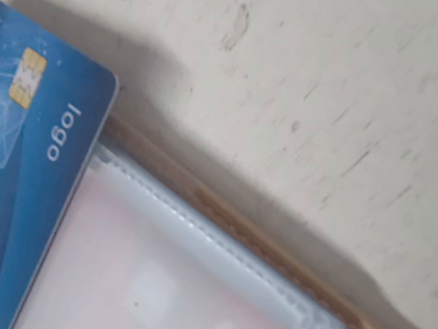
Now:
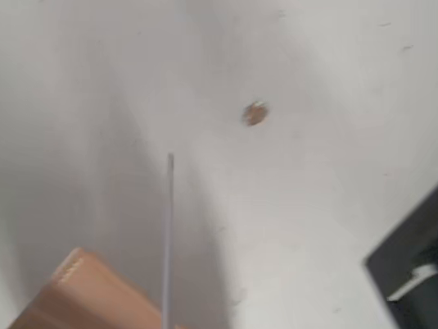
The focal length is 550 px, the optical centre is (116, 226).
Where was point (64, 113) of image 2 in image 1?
out of view
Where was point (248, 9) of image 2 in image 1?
out of view
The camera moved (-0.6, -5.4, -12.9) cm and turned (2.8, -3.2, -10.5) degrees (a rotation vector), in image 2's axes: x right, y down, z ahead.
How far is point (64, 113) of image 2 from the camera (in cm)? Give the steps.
Match in image 1: out of view, so can't triangulate
Depth by eye ≈ 29.9 cm
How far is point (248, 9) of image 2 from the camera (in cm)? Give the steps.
Match in image 1: out of view, so can't triangulate
Depth by eye ≈ 24.8 cm
